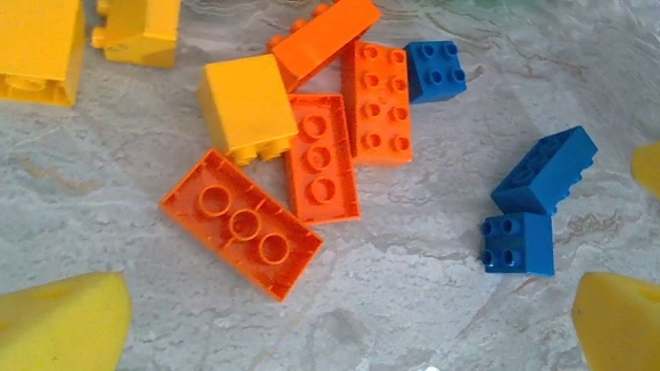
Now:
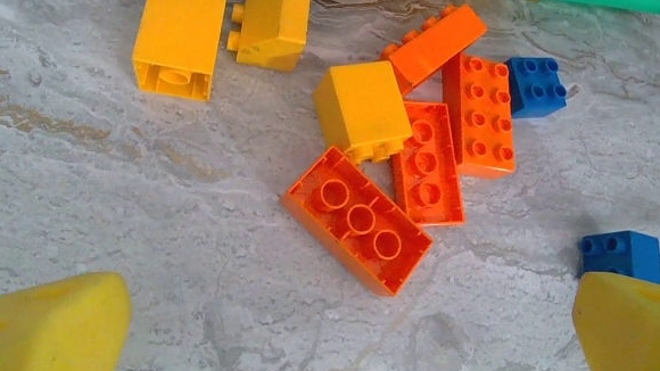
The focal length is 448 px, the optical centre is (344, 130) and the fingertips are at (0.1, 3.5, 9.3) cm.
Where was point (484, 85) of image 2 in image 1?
[379, 74]
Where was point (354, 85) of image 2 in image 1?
[232, 84]
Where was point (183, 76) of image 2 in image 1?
[35, 83]
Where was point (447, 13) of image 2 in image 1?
out of view
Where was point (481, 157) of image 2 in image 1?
[376, 149]
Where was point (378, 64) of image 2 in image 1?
[260, 58]
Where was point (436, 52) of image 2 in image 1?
[326, 42]
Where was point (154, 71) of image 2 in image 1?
out of view
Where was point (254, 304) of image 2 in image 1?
[134, 321]
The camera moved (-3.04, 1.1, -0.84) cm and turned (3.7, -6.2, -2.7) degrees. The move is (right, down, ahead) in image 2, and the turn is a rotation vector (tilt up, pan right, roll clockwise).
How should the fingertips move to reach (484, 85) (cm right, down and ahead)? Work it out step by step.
In image 1: (379, 74)
Lens distortion: small
Without the rotation = (379, 74) rotated by (-3.7, 6.2, 2.7) degrees = (430, 105)
Parallax in x = 430 - 484 = -54 px
Pixels from centre = 430 - 344 = 86 px
Depth = (focal length × move right - pixels from centre × move ahead) / parallax = (448 × (-3.04) - 86 × (-0.84)) / (-54) = (-1361.92 - (-72.24)) / (-54) = -1289.68 / (-54) = 23.9 cm
Right of the camera = (x - centre x) × depth / focal length = (484 - 344) × 23.9 / 448 = 7.5 cm
Down from the camera = (y - centre y) × depth / focal length = (85 - 130) × 23.9 / 448 = -2.4 cm
Offset = (right, down, depth) - fingertips = (7.5, -2.4, 23.9) - (0.1, 3.5, 9.3) = (7.4, -5.9, 14.6) cm
Between the fingers? no
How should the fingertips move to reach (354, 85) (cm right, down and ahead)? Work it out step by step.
In image 1: (232, 84)
Lens distortion: small
Without the rotation = (232, 84) rotated by (-3.7, 6.2, 2.7) degrees = (284, 110)
Parallax in x = 284 - 354 = -70 px
Pixels from centre = 284 - 344 = -60 px
Depth = (focal length × move right - pixels from centre × move ahead) / parallax = (448 × (-3.04) - (-60) × (-0.84)) / (-70) = (-1361.92 - 50.4) / (-70) = -1412.32 / (-70) = 20.2 cm
Right of the camera = (x - centre x) × depth / focal length = (354 - 344) × 20.2 / 448 = 0.5 cm
Down from the camera = (y - centre y) × depth / focal length = (85 - 130) × 20.2 / 448 = -2.0 cm
Offset = (right, down, depth) - fingertips = (0.5, -2.0, 20.2) - (0.1, 3.5, 9.3) = (0.4, -5.5, 10.9) cm
Between the fingers? no
